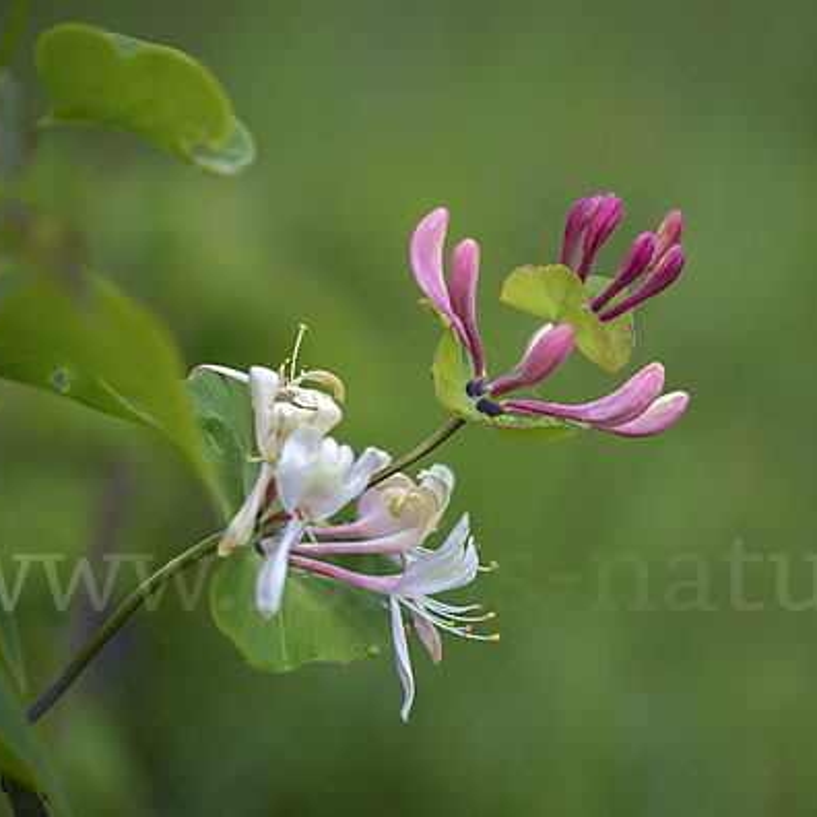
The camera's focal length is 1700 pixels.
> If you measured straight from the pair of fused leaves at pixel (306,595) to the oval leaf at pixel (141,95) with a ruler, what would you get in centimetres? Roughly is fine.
12 centimeters.
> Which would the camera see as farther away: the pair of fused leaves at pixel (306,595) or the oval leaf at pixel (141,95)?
The pair of fused leaves.
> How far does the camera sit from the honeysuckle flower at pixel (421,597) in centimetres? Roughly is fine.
37 centimeters.
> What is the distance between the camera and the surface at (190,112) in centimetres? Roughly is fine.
31 centimeters.
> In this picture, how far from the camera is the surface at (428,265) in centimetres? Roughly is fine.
37 centimeters.
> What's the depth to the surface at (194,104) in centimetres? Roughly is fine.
31 centimeters.
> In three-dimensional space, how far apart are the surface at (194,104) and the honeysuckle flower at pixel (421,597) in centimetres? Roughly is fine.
12 centimeters.
